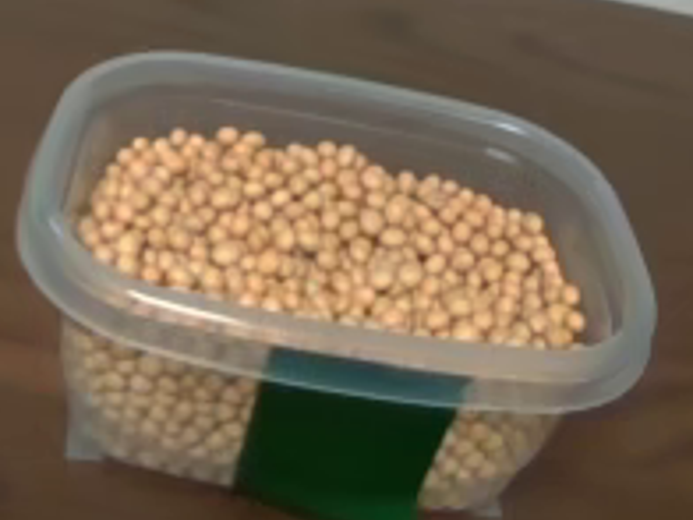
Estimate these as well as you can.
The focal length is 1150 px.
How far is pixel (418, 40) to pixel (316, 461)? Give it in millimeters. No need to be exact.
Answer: approx. 293 millimetres
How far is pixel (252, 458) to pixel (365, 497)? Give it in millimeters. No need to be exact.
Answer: approx. 32 millimetres
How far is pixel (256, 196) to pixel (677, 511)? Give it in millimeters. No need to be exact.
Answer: approx. 149 millimetres
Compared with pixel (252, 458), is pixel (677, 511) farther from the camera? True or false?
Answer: true
